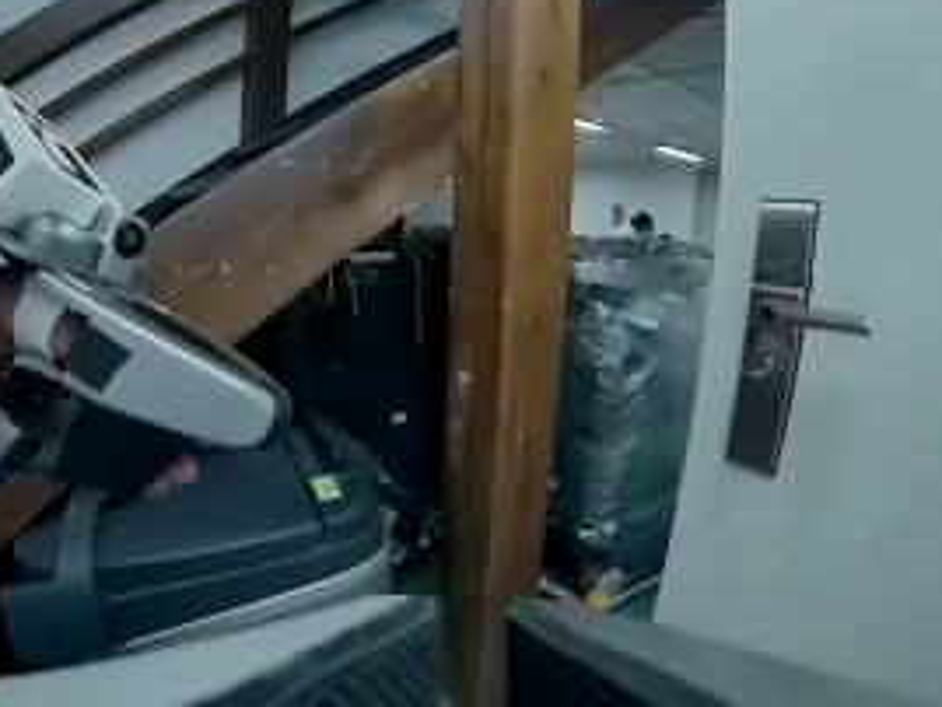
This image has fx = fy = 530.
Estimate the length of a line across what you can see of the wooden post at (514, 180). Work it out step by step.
Real size: about 18.8 cm
Endpoints: (457, 178), (572, 183)
Size in the image = sqrt((572 - 457)^2 + (183 - 178)^2) = 115 px
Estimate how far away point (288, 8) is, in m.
1.69
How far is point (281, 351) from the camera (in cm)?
121.8
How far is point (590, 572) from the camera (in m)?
1.37
